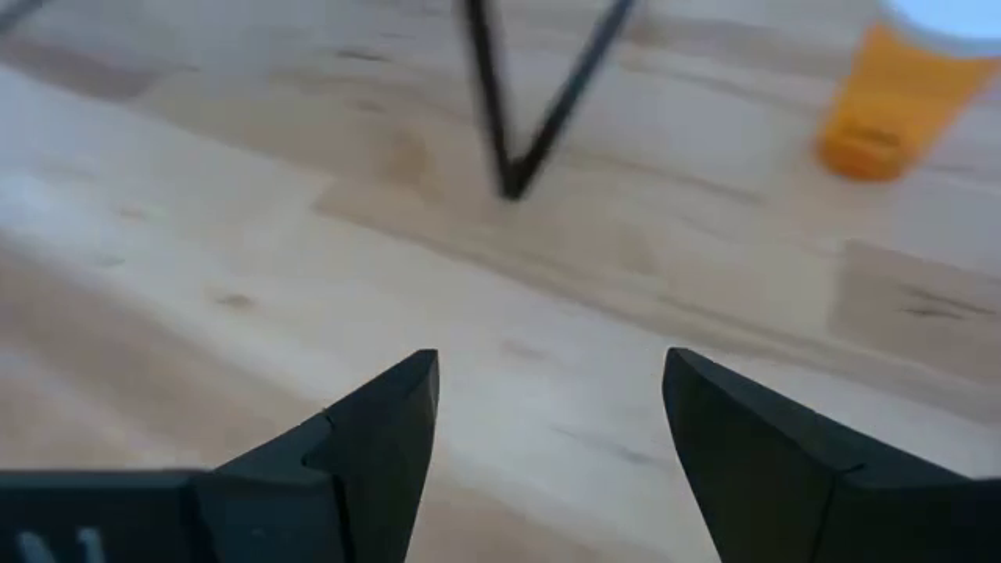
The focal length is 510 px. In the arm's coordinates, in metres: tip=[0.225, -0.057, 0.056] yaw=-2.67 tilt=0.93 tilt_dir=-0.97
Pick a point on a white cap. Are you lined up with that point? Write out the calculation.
White cap: at (954, 25)
Where the gripper would land if it went straight down: (575, 455)
Gap right in the picture ≈ 0.131 m
Gap up in the picture ≈ 0.114 m
Picture right, in the arm's axes = (cos(yaw), sin(yaw)) = (cos(-2.67), sin(-2.67)) = (-0.891, -0.454)
Picture up, in the arm's axes = (-sin(yaw), cos(yaw)) = (0.454, -0.891)
Move = gap right × picture right + gap up × picture up = 0.131 × (-0.891, -0.454) + 0.114 × (0.454, -0.891) = (-0.065, -0.161) m
Goal = tip + move = (0.225, -0.057) + (-0.065, -0.161) = (0.160, -0.218) m
Distance to move = √((-0.065)² + (-0.161)²) = 0.174 m
Lined up (within 0.02 m)? 0.174 ≥ 0.02, so no
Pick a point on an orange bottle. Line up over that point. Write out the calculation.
Orange bottle: at (926, 60)
Where the gripper would land if it went straight down: (575, 455)
Gap right in the picture ≈ 0.125 m
Gap up in the picture ≈ 0.109 m
Picture right, in the arm's axes = (cos(yaw), sin(yaw)) = (cos(-2.67), sin(-2.67)) = (-0.891, -0.454)
Picture up, in the arm's axes = (-sin(yaw), cos(yaw)) = (0.454, -0.891)
Move = gap right × picture right + gap up × picture up = 0.125 × (-0.891, -0.454) + 0.109 × (0.454, -0.891) = (-0.062, -0.154) m
Goal = tip + move = (0.225, -0.057) + (-0.062, -0.154) = (0.163, -0.211) m
Distance to move = √((-0.062)² + (-0.154)²) = 0.166 m
Lined up to begin with (within 0.02 m)? 0.166 ≥ 0.02, so no
